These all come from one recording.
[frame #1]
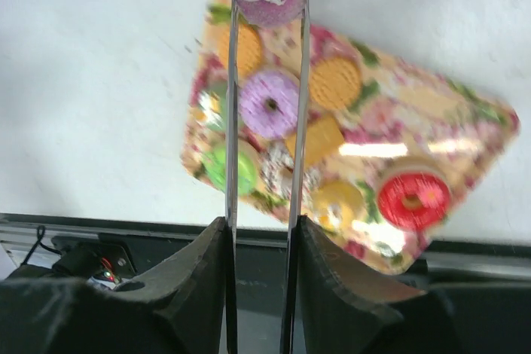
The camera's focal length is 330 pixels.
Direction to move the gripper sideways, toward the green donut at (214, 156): left.
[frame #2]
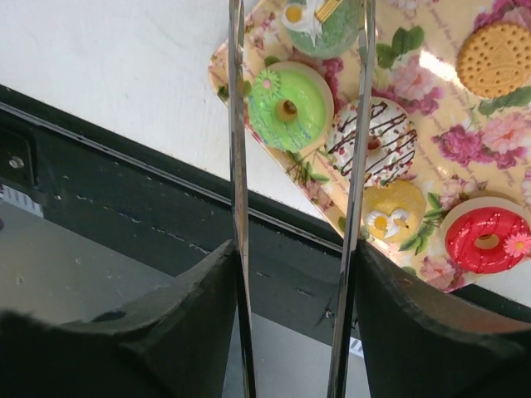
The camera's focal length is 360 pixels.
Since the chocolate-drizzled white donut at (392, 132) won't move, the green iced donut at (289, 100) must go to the right in the image to meet it.
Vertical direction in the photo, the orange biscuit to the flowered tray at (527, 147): down.
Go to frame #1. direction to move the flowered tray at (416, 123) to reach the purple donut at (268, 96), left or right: left
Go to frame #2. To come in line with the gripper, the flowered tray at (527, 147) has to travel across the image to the left.
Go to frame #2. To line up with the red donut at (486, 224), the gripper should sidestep right.
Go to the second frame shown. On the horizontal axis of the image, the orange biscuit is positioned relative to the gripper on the right.
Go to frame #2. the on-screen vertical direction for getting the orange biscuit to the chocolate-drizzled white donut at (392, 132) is down
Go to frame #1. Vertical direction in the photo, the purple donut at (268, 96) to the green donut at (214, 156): down.
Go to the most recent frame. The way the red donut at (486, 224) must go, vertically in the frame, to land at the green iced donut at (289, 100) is up.
